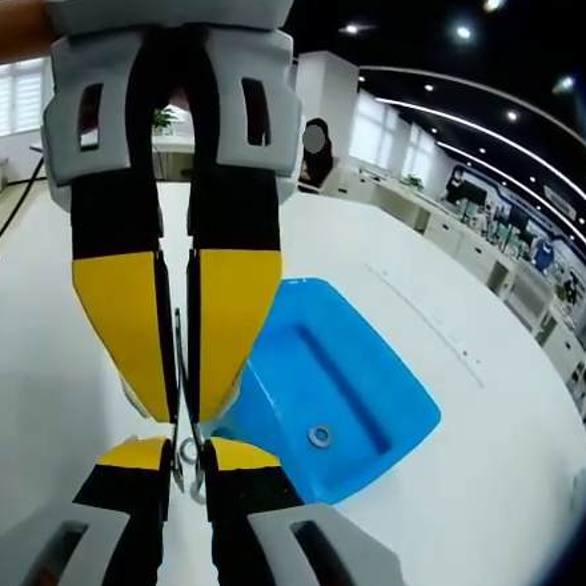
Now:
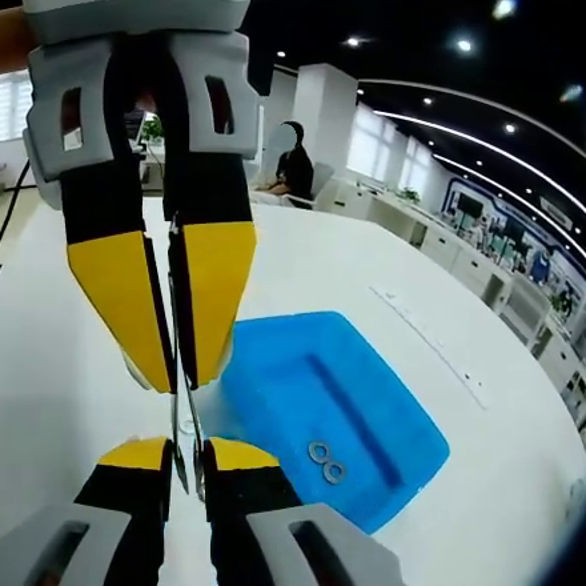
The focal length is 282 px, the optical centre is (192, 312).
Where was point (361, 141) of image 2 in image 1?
[363, 128]
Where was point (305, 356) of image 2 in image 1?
[293, 325]
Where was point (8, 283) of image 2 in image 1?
[9, 269]
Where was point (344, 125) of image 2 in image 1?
[346, 113]
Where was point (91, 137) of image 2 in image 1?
moved
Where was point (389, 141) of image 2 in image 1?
[392, 129]
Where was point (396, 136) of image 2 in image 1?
[398, 123]
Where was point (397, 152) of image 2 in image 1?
[400, 139]
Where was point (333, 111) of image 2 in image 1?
[334, 98]
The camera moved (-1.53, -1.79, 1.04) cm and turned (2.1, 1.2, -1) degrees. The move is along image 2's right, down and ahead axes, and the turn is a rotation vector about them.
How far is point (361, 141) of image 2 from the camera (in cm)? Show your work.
In image 1: (363, 128)
Lens distortion: too large to triangulate
Depth ≈ 366.3 cm
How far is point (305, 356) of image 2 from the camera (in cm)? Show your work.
In image 1: (293, 325)
Lens distortion: too large to triangulate
Depth ≈ 25.0 cm
